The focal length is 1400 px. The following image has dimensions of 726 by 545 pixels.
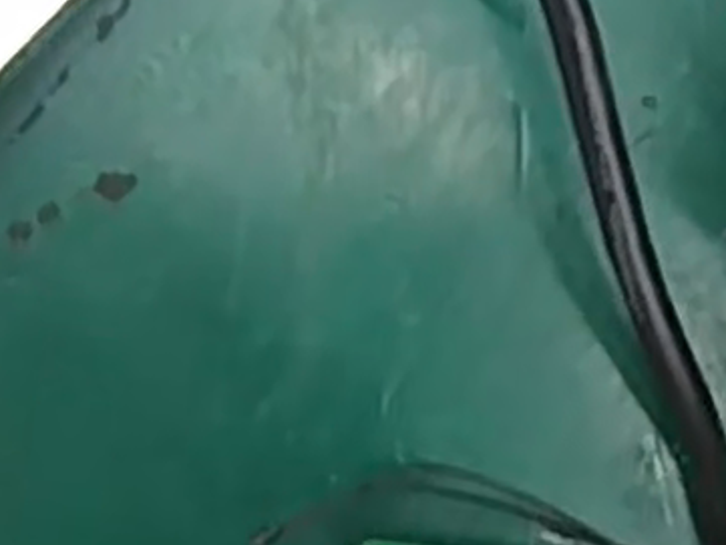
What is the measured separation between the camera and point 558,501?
21.4 centimetres

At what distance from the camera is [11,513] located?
21.3cm

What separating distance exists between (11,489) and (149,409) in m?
0.024

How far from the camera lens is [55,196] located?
21.2 centimetres

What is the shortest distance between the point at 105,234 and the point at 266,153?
0.091ft

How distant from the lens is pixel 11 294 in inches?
8.37

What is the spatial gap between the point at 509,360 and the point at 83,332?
65mm

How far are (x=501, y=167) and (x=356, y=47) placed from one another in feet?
0.093

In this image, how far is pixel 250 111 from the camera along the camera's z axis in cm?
21.2

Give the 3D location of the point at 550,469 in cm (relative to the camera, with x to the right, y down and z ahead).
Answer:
(2.8, 2.9, 21.4)

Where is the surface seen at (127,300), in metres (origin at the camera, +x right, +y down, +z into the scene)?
(-0.036, 0.004, 0.214)

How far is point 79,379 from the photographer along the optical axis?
0.214m

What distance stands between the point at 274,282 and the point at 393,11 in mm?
45

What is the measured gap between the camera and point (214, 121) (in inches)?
8.38

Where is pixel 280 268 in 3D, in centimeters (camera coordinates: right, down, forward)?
(-1.3, -0.1, 21.3)

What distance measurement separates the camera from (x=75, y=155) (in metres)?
0.212

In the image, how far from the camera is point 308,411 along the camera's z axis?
8.38 inches

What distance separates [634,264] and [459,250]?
3.2cm
